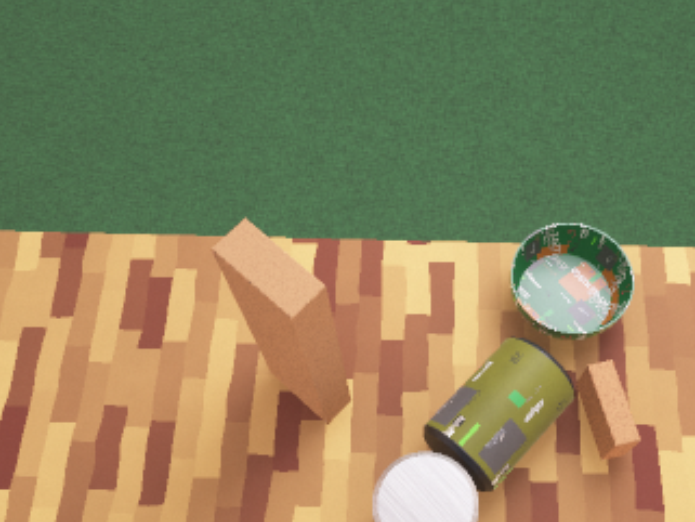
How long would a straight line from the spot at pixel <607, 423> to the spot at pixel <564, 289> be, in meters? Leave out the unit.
0.14
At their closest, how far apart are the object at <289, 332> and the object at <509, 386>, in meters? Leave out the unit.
0.07
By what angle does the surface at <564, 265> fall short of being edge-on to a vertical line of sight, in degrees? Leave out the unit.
88
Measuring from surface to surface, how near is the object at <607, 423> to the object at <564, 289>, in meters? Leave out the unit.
0.03
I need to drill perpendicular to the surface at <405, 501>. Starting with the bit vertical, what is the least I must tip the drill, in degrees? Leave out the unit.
0
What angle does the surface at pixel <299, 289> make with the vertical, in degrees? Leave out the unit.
89
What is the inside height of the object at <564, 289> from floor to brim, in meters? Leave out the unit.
0.04
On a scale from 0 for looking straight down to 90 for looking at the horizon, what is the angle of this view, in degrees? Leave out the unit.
27
